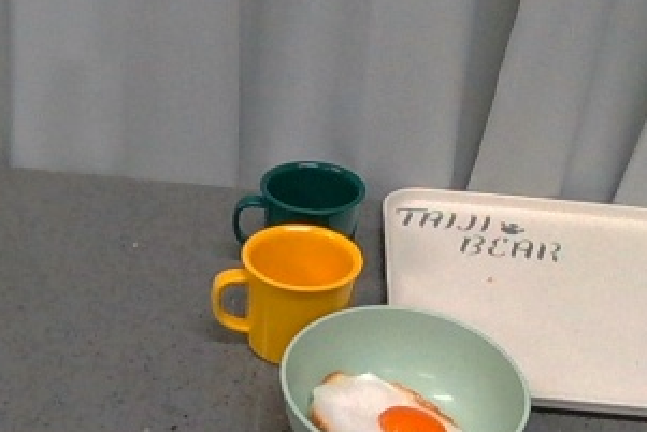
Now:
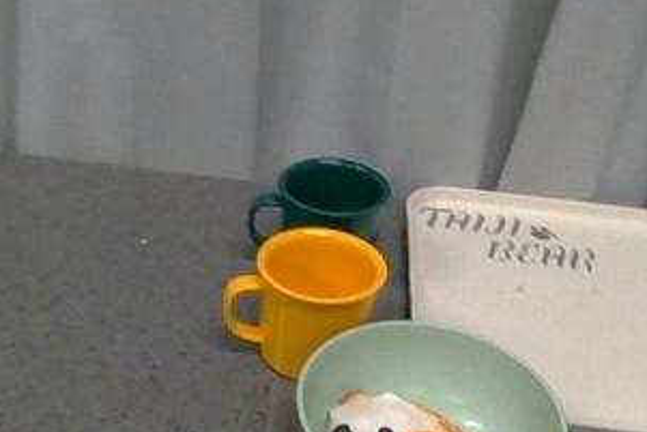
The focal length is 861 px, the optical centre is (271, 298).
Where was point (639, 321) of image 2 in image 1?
[602, 306]
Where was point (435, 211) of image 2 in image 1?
[410, 211]
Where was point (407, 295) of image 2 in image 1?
[384, 286]
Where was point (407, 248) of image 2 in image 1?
[383, 244]
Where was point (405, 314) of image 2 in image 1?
[381, 302]
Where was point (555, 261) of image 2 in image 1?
[523, 253]
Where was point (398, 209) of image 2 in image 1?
[375, 209]
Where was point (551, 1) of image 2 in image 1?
[510, 10]
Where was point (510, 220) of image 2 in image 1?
[481, 217]
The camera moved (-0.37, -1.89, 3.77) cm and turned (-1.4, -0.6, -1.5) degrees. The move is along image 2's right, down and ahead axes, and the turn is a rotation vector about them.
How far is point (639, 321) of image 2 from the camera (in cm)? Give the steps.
Match in image 1: (602, 306)
Lens distortion: small
With the camera's turn undone = (602, 306) rotated by (1.4, 0.6, 1.5) degrees = (612, 294)
Shift in x = 612 - 639 = -27 px
Pixels from centre = 612 - 271 = 341 px
Depth = (focal length × move right - pixels from centre × move ahead) / shift = (861 × (-0.37) - 341 × 3.77) / (-27) = (-318.57 - 1285.57) / (-27) = -1604.14 / (-27) = 59.4 cm
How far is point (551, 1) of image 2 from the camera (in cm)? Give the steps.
Match in image 1: (510, 10)
Lens distortion: small
With the camera's turn undone = (510, 10) rotated by (1.4, 0.6, 1.5) degrees = (530, -8)
Shift in x = 530 - 551 = -21 px
Pixels from centre = 530 - 271 = 259 px
Depth = (focal length × move right - pixels from centre × move ahead) / shift = (861 × (-0.37) - 259 × 3.77) / (-21) = (-318.57 - 976.43) / (-21) = -1295 / (-21) = 61.7 cm
